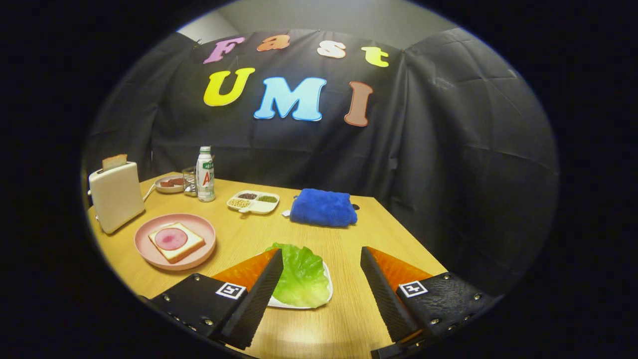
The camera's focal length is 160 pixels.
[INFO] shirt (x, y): no shirt in this image
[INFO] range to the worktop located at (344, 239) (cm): 39
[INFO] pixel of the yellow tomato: not in frame
